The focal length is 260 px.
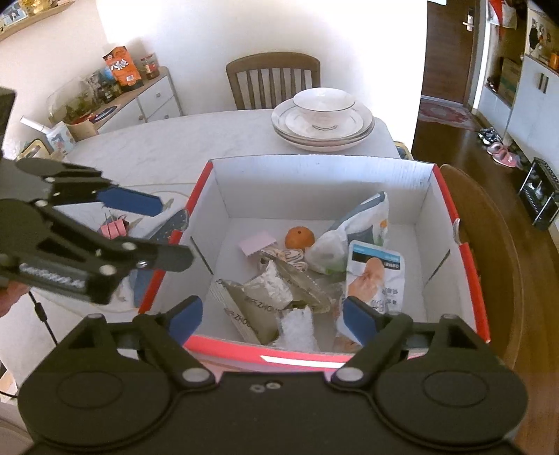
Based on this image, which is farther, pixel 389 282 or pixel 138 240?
pixel 389 282

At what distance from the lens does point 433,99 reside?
2.157 meters

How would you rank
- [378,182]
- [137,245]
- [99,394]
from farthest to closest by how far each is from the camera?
1. [378,182]
2. [137,245]
3. [99,394]

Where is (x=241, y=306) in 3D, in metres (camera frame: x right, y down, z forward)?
(-0.034, 0.068, 0.259)

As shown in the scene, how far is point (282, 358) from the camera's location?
0.171 meters

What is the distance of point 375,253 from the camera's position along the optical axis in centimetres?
25.2

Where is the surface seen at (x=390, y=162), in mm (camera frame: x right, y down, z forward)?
(132, -89, 269)

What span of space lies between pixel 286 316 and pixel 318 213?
16.2 cm

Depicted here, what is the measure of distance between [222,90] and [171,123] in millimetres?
689

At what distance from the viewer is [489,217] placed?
0.295 m

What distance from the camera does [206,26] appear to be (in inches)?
35.30

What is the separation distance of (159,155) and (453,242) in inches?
23.56

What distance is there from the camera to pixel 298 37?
2.969 feet

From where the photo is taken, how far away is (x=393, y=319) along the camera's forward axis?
87mm

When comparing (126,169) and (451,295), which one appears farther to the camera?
(126,169)

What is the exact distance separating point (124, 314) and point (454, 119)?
112.11 inches

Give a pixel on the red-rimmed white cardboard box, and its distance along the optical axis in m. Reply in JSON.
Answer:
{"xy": [468, 265], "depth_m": 0.176}

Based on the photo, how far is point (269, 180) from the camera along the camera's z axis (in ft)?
1.051
